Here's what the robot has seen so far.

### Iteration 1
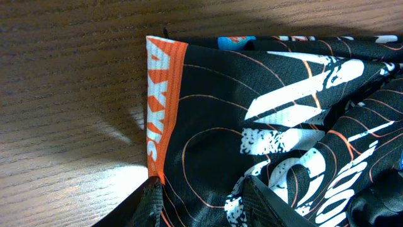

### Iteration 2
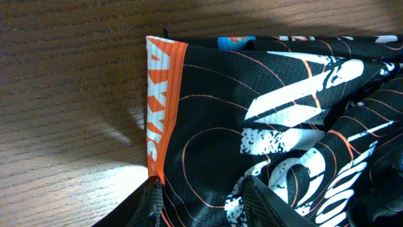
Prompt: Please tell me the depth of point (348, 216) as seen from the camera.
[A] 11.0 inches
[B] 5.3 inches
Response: B

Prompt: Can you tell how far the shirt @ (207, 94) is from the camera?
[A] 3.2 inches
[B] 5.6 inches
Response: A

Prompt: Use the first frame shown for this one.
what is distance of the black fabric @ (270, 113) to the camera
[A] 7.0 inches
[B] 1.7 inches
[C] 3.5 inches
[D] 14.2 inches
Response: C

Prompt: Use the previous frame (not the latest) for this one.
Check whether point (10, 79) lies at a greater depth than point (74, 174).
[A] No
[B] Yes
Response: A

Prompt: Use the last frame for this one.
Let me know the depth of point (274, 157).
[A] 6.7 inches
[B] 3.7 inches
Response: B

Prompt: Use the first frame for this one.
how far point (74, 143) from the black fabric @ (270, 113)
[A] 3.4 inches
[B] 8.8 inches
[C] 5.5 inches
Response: A

